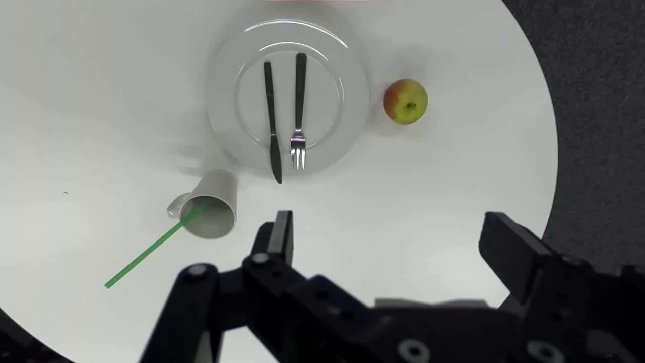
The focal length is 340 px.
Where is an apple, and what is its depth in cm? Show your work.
Pixel: (405, 102)
Edges: (405, 78), (405, 124)
Size in the image = 124 − 78 = 46 px
Real size ≈ 6.9 cm
Depth = focal length × real size / size in the image = 340 × 6.9 / 46 = 51.0 cm
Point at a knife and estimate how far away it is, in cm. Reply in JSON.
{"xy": [270, 111], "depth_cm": 56.1}
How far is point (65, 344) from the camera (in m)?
0.826
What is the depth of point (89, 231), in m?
0.669
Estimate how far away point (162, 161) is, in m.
0.602
